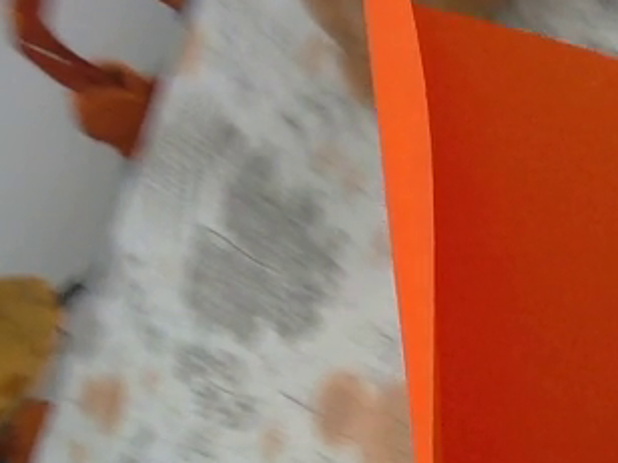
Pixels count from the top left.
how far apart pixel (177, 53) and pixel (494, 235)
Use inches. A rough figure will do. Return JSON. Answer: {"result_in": 19}
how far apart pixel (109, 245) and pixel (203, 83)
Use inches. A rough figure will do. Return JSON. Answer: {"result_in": 6}
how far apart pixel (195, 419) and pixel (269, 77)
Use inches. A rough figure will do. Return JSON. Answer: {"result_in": 7}
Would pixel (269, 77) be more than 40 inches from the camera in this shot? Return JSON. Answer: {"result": false}
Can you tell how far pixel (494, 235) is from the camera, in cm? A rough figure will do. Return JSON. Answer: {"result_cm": 12}
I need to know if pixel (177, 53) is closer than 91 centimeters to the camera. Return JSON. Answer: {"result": true}
